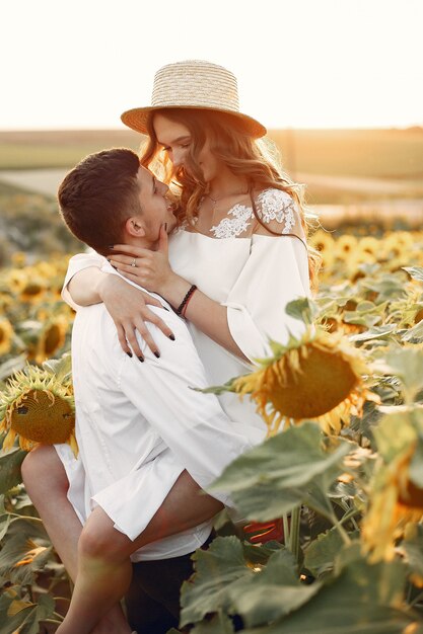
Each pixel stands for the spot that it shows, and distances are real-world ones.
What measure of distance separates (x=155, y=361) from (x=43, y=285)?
3.96 metres

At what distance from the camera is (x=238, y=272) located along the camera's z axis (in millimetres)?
2432

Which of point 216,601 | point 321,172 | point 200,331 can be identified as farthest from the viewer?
point 321,172

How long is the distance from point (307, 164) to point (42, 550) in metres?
16.4

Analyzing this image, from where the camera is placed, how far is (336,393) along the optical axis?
139 centimetres

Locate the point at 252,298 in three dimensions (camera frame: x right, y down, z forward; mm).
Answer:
(114, -53, 2295)

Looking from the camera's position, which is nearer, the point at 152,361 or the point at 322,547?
the point at 322,547

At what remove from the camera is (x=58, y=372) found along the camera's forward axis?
245 centimetres

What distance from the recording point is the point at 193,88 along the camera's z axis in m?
2.54

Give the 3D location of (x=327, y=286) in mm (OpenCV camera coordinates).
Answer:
(570, -153, 4020)

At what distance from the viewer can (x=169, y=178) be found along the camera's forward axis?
288cm

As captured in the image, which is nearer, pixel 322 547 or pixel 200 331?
pixel 322 547

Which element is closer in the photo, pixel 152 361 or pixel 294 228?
pixel 152 361

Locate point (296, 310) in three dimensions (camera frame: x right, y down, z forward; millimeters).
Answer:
(149, -11, 1421)

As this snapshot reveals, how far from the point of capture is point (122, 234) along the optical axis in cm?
236

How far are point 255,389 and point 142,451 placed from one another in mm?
763

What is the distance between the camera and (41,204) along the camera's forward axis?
23.0 metres

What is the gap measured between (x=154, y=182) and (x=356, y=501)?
47.6 inches

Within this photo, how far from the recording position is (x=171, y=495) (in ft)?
6.36

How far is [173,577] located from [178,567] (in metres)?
0.03

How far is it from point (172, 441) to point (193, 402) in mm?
104

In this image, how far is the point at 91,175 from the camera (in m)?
2.31

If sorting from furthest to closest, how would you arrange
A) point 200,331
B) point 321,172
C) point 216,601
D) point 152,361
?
point 321,172 > point 200,331 > point 152,361 > point 216,601
